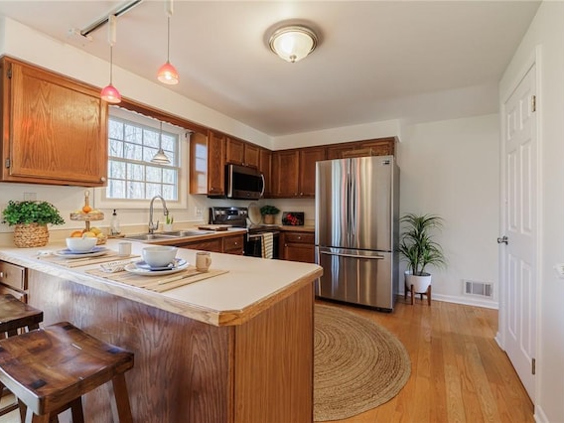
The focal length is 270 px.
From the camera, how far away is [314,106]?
3.22 metres

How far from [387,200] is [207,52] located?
2.34 m

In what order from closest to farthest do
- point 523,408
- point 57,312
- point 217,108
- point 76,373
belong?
point 76,373, point 57,312, point 523,408, point 217,108

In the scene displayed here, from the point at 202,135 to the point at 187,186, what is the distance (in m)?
0.66

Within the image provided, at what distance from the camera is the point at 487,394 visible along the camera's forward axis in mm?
1758

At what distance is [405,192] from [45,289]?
3.96 meters

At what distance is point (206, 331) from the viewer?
84cm

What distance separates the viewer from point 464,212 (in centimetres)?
354

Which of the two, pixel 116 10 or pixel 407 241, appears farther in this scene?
pixel 407 241

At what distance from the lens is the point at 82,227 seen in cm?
231

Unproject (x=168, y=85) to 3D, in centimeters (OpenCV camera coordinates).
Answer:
(-115, -127, 270)

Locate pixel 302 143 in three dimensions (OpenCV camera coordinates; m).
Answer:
(0.32, -1.09, 4.36)

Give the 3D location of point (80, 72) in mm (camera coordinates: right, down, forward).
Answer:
(-1560, -1072, 2050)

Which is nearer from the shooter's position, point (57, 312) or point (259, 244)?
point (57, 312)

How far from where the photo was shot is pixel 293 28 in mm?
1774

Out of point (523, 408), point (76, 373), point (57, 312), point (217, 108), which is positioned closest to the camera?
point (76, 373)

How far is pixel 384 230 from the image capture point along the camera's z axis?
3.12 meters

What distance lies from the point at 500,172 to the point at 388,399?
6.85 feet

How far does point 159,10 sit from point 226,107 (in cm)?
161

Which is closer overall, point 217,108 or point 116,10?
point 116,10

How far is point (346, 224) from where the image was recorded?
3327 mm

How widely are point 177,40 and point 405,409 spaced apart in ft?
9.40

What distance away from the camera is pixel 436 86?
2.69 m
